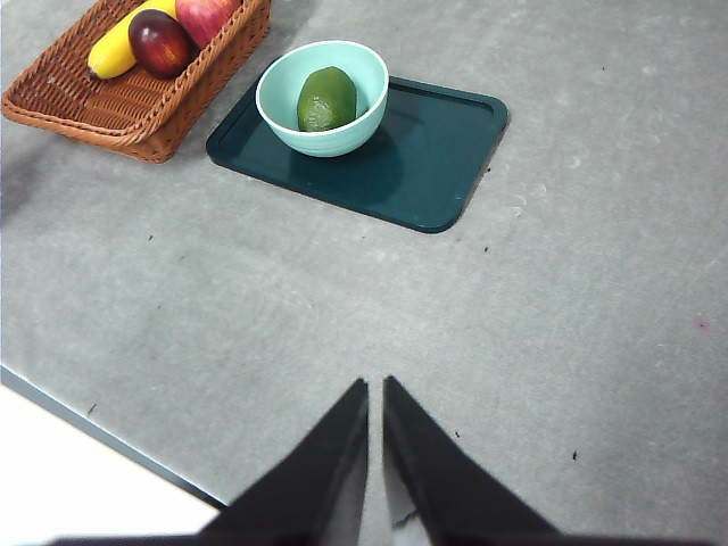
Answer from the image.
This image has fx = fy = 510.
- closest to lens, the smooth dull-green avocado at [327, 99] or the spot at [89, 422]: the spot at [89, 422]
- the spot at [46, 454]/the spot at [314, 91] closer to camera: the spot at [46, 454]
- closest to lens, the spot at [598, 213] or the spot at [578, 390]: the spot at [578, 390]
